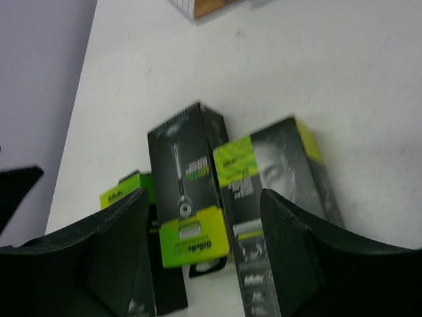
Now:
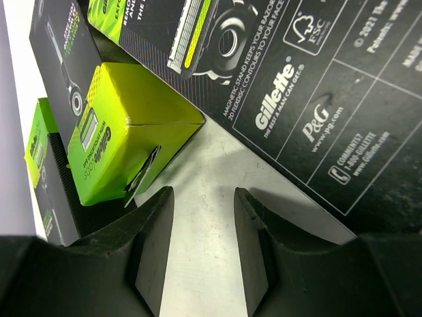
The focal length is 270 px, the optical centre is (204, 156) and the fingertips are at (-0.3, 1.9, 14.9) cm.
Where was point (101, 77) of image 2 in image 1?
[216, 214]
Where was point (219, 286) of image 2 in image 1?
out of view
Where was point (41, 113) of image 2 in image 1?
[138, 184]
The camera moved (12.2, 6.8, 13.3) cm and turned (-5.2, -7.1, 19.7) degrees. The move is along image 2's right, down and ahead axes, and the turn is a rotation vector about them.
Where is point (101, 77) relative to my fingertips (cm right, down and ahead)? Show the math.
Match in image 1: (216, 214)
Lens distortion: small
Without the rotation = (216, 214) rotated by (5.2, 7.1, -19.7) degrees = (264, 177)
Parallax in x = 264 - 101 = 163 px
Pixels from centre = 264 - 204 = 60 px
Depth = (focal length × move right - pixels from centre × move ahead) / parallax = (270 × 12.2 - 60 × 13.3) / 163 = (3294 - 798) / 163 = 2496 / 163 = 15.3 cm
Right of the camera = (x - centre x) × depth / focal length = (101 - 204) × 15.3 / 270 = -5.8 cm
Down from the camera = (y - centre y) × depth / focal length = (77 - 156) × 15.3 / 270 = -4.5 cm
From the fingertips = (right, down, depth) - fingertips = (-5.8, -4.5, 15.3) - (-0.3, 1.9, 14.9) = (-5.5, -6.4, 0.4) cm
Between the fingers? no
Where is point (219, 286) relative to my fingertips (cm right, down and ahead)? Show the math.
Match in image 1: out of view, so can't triangulate
Estimated depth ≈ 17.7 cm
Right of the camera = (x - centre x) × depth / focal length = (219 - 204) × 17.7 / 270 = 1.0 cm
Down from the camera = (y - centre y) × depth / focal length = (286 - 156) × 17.7 / 270 = 8.5 cm
From the fingertips = (right, down, depth) - fingertips = (1.0, 8.5, 17.7) - (-0.3, 1.9, 14.9) = (1.3, 6.6, 2.8) cm
Between the fingers? no
